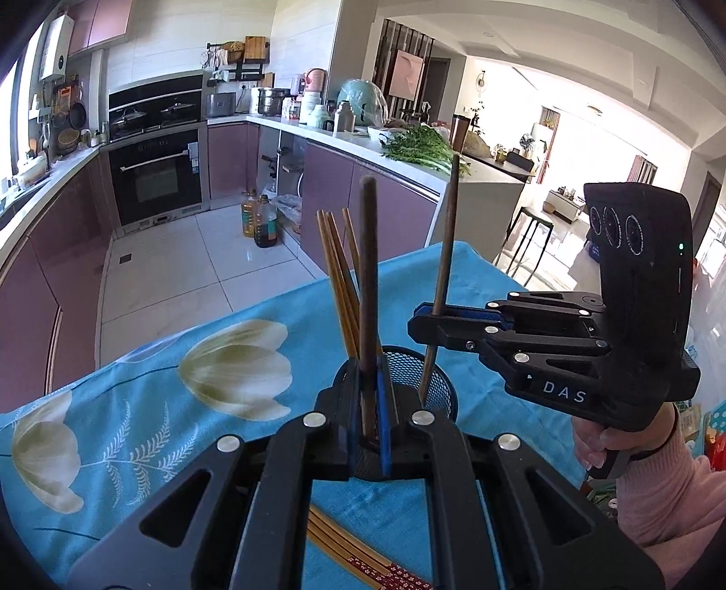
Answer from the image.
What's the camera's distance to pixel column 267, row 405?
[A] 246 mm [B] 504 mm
[A]

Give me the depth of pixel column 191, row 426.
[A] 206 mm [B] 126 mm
[A]

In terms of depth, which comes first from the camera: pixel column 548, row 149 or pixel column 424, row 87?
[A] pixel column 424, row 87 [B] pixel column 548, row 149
[A]

